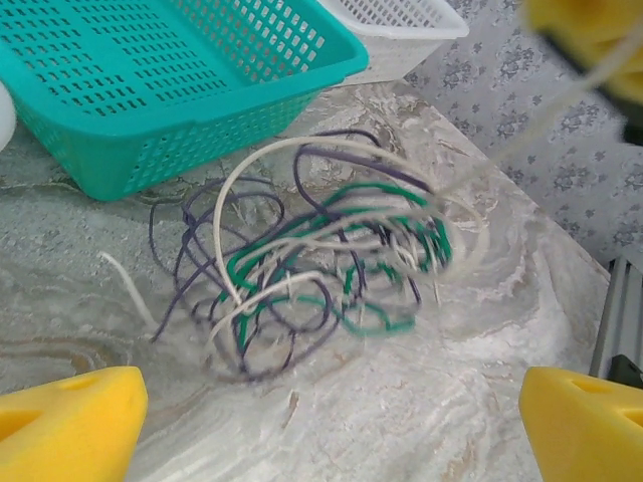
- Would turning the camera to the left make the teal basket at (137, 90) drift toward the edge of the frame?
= no
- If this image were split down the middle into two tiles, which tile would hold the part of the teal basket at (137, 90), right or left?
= left
